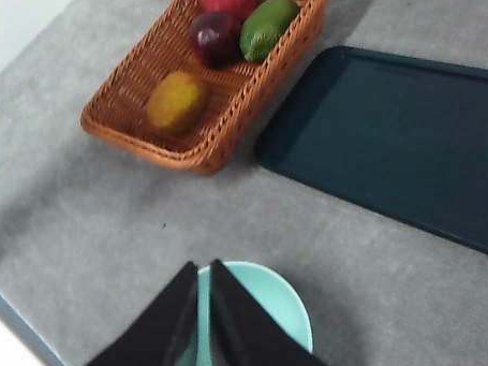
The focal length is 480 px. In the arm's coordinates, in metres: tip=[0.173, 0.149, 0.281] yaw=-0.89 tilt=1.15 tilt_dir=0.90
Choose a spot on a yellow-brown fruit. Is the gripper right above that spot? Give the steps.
Yellow-brown fruit: at (177, 102)
Where the gripper would land: below the image
Error right in the image ≈ -0.116 m
Error up in the image ≈ 0.316 m
Image right, in the arm's axes = (cos(yaw), sin(yaw)) = (cos(-0.89), sin(-0.89)) = (0.629, -0.777)
Image up, in the arm's axes = (-sin(yaw), cos(yaw)) = (0.777, 0.629)
Move = error right * image right + error up * image up = -0.116 * (0.629, -0.777) + 0.316 * (0.777, 0.629) = (0.173, 0.289) m
Target = tip + move = (0.173, 0.149) + (0.173, 0.289) = (0.346, 0.438) m
Distance to move = sqrt(0.173^2 + 0.289^2) = 0.337 m
Lined up (within 0.02 m)? 0.337 >= 0.02, so no
